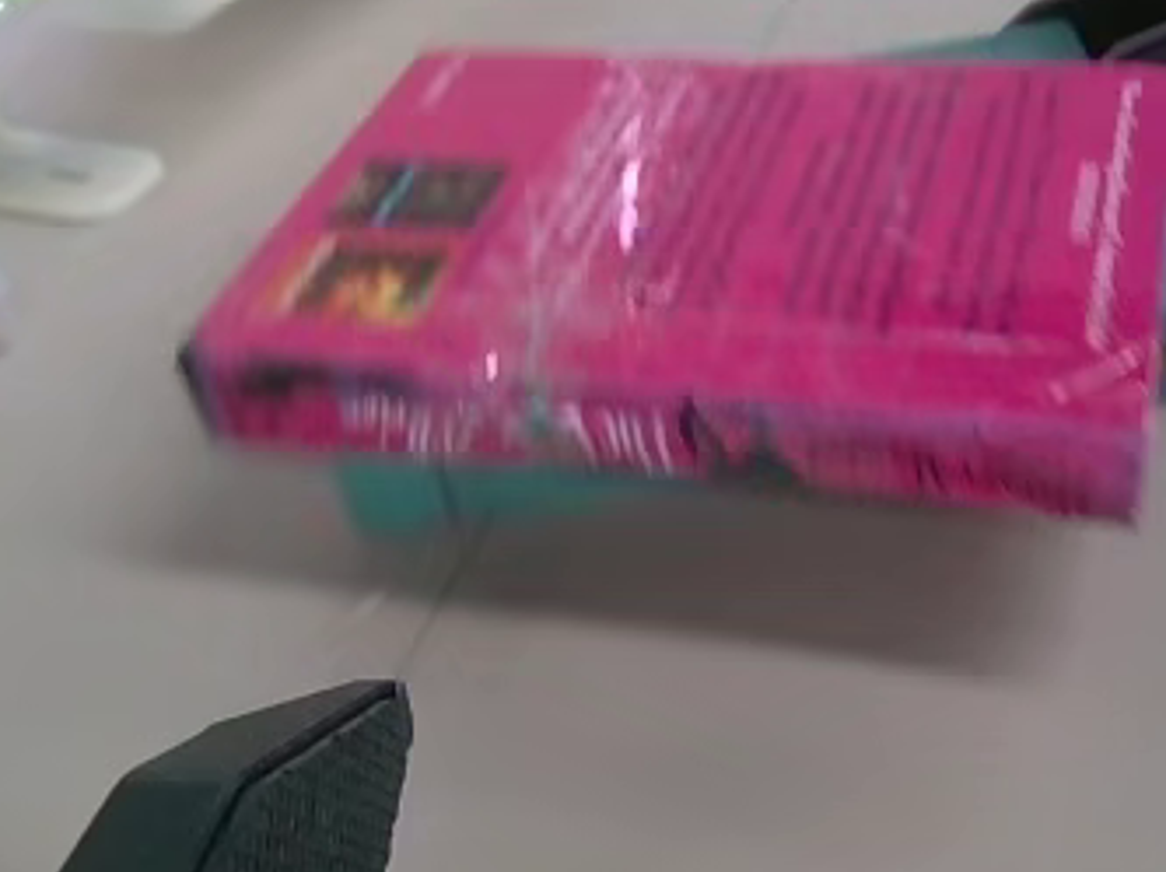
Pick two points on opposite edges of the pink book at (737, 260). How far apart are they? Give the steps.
Real span ≈ 21.3 cm
Endpoints: (282, 223), (1161, 295)
Apparent span = √((1161 - 282)² + (295 - 223)²) = 882 px
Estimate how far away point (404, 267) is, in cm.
32.5
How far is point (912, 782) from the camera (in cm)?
28.9
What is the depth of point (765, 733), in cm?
30.1
